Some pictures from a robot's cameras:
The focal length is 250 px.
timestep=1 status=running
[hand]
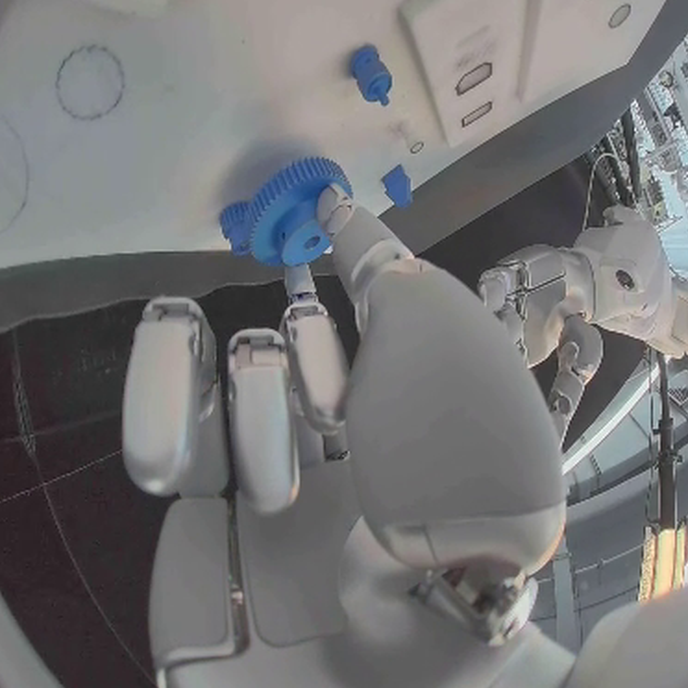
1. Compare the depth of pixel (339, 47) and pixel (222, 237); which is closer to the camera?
pixel (339, 47)
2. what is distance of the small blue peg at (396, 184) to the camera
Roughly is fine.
7 in
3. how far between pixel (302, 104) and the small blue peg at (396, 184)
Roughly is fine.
4 in
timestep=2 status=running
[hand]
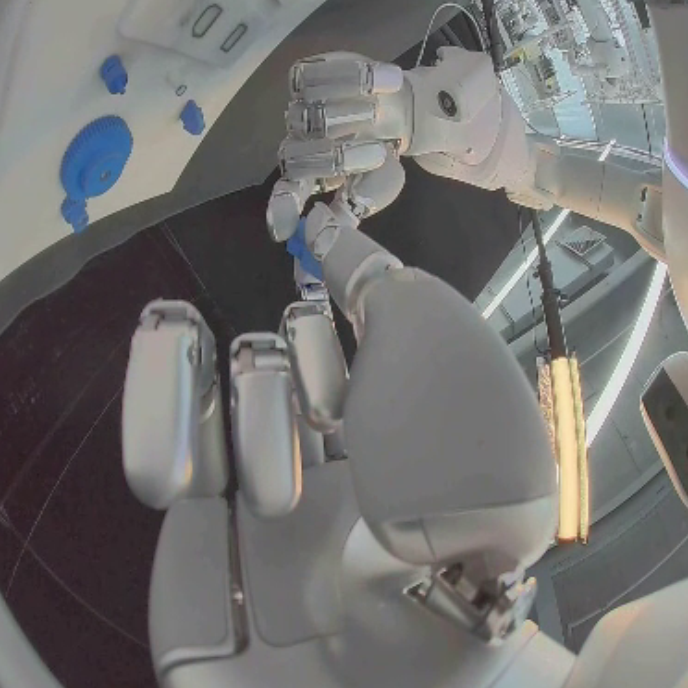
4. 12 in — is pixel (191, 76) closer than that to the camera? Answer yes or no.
yes
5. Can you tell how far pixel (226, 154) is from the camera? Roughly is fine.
13 in
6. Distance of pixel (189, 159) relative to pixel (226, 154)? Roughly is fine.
4 in
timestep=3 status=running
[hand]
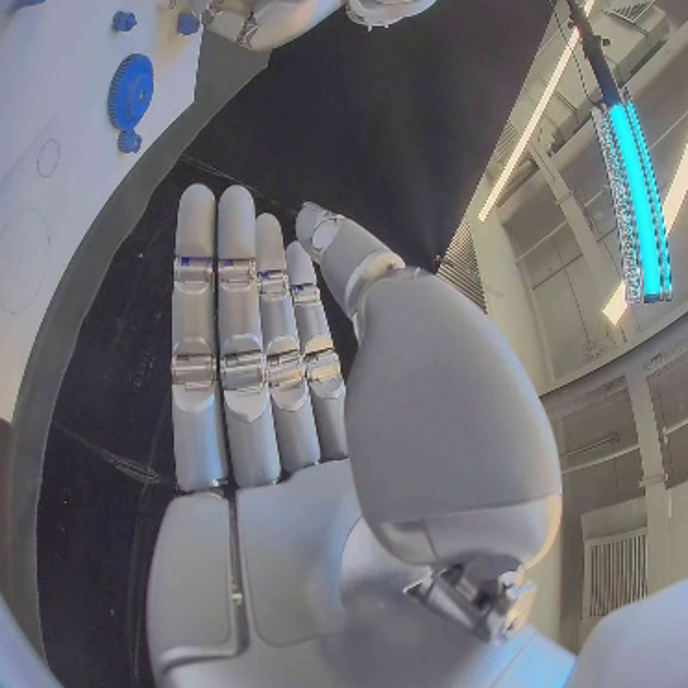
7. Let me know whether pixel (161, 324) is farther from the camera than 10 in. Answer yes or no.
yes
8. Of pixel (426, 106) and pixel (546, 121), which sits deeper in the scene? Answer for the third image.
pixel (546, 121)
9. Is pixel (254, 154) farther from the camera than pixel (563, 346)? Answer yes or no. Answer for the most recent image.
no
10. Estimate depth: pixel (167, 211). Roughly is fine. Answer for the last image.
28 in
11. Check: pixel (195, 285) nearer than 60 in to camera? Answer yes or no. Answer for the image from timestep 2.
yes
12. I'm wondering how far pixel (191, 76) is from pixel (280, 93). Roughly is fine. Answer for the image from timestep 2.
7 in
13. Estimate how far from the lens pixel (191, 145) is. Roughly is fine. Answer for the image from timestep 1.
3 in
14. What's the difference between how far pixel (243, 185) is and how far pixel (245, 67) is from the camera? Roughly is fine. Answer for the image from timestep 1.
2 in
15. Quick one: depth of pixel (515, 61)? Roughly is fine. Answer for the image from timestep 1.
3 in
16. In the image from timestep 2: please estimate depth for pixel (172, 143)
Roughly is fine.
7 in
